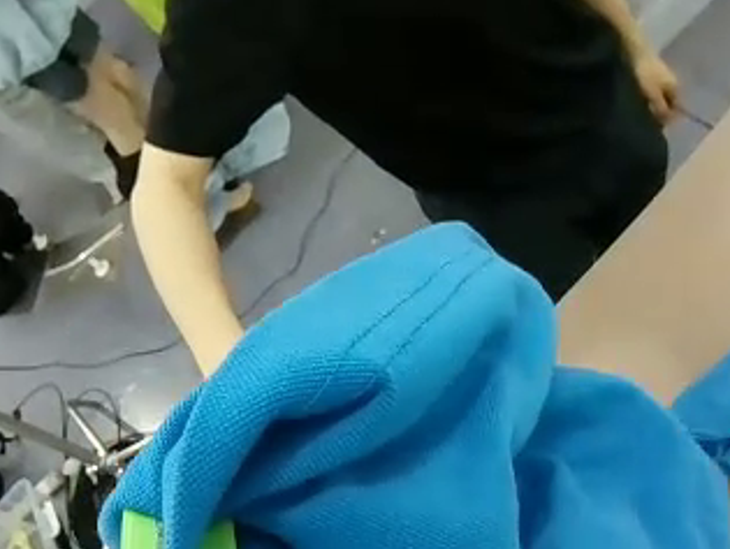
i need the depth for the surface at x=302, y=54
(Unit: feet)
2.6 ft.
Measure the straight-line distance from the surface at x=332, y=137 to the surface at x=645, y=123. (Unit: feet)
4.8 ft.
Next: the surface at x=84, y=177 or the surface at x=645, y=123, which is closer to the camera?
The surface at x=645, y=123.
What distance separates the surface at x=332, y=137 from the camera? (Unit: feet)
8.1 ft.
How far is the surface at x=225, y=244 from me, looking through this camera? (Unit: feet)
8.2 ft.
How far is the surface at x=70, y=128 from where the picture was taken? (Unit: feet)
8.6 ft.
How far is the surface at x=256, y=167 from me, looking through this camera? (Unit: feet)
8.4 ft.
